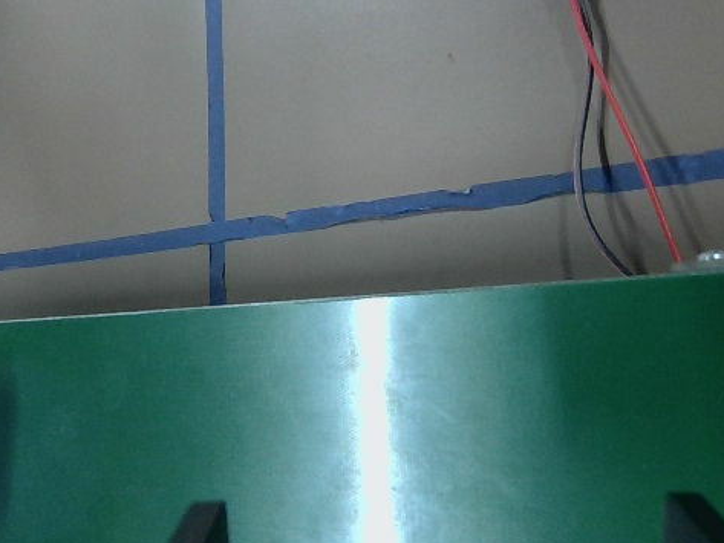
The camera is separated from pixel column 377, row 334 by 217 mm.
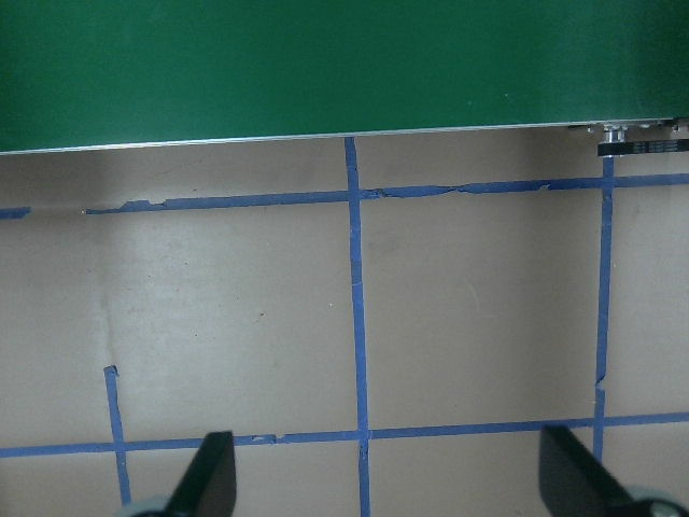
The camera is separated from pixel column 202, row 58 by 381 mm.
